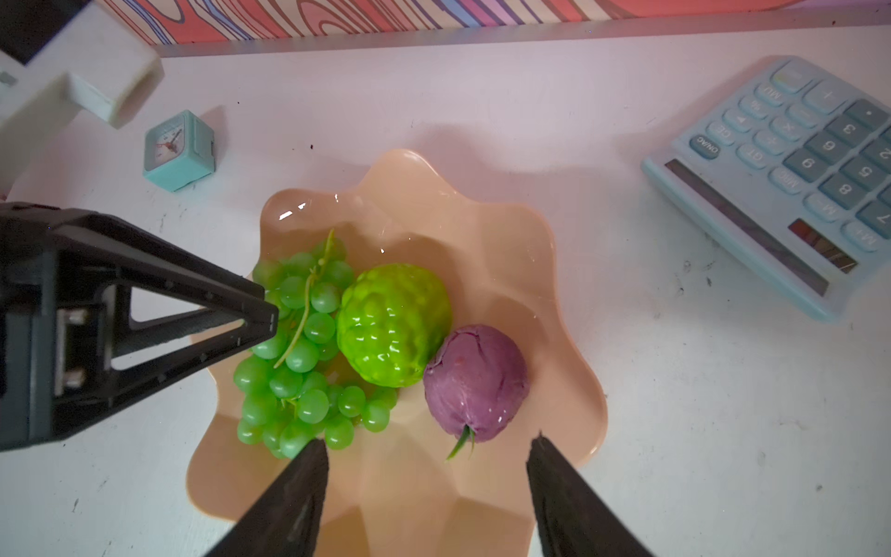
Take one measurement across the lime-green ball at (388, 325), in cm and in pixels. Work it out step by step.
Real span ~ 7.1 cm
Opposite edges: (360, 374), (422, 267)
Span in the image = sqrt((422 - 360)**2 + (374 - 267)**2) = 124 px
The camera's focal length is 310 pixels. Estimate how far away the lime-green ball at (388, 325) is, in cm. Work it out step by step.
Depth = focal length * real span / span in the image = 310 * 7.1 / 124 = 17.8 cm
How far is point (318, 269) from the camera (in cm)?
19.2
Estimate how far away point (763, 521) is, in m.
0.171
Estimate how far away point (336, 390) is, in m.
0.201
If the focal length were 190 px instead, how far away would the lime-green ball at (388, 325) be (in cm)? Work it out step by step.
Depth = focal length * real span / span in the image = 190 * 7.1 / 124 = 10.9 cm
